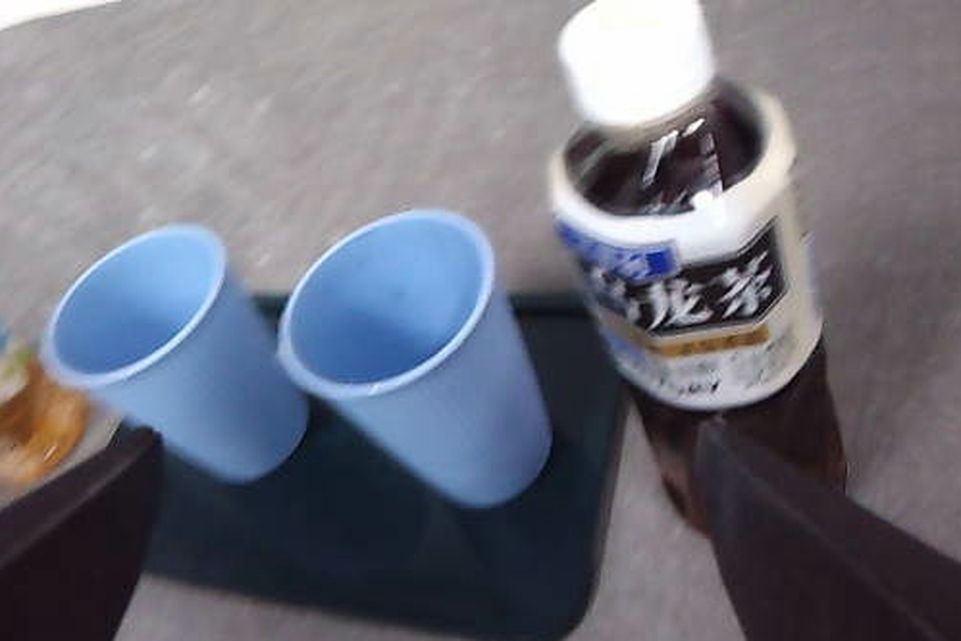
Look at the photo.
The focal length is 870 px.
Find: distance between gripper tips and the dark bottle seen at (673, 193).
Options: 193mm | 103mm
103mm

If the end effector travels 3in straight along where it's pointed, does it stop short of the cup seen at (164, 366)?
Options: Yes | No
Yes

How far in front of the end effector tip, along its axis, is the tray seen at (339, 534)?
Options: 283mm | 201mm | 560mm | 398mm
201mm

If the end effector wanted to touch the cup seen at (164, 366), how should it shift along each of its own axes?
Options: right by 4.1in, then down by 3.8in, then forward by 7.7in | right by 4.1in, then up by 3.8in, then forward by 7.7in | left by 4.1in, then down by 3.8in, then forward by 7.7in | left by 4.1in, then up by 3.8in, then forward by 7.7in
left by 4.1in, then down by 3.8in, then forward by 7.7in

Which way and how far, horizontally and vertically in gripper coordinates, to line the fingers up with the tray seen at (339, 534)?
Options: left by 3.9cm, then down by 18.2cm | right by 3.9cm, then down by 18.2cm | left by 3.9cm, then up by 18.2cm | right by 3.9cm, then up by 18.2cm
left by 3.9cm, then down by 18.2cm

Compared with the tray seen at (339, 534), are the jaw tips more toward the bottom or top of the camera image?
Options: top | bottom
top

